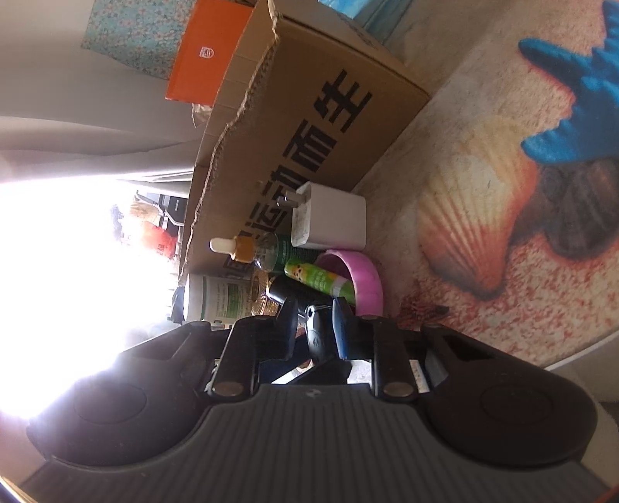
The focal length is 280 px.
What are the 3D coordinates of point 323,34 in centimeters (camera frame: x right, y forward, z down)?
(0.5, 12.9, -10.9)

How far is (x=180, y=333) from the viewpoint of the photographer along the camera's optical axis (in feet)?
0.259

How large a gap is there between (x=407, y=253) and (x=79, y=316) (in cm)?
263.7

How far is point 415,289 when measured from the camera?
0.167 metres

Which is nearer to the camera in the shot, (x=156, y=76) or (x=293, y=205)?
(x=293, y=205)

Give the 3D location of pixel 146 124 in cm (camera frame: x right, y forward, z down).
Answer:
(-89.1, 127.8, -59.7)

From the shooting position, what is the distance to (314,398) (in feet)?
0.178

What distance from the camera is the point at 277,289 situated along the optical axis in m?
0.217

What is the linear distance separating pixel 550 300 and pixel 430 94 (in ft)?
0.501

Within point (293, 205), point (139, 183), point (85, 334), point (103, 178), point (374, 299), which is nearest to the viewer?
point (374, 299)

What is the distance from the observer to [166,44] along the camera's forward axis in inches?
51.81

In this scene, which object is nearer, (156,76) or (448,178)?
(448,178)

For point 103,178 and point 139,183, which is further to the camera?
point 139,183

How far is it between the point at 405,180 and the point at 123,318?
8.375 ft

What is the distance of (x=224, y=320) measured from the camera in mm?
297

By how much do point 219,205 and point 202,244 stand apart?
0.060 m

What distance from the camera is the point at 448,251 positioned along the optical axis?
151 millimetres

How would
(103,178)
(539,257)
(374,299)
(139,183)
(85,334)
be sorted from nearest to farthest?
1. (539,257)
2. (374,299)
3. (103,178)
4. (139,183)
5. (85,334)

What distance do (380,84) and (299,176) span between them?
0.297 feet

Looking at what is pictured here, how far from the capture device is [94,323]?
5.963ft

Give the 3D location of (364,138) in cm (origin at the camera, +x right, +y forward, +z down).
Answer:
(3.6, 19.4, -6.9)

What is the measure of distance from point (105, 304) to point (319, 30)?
2.617 metres

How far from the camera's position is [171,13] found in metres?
1.145
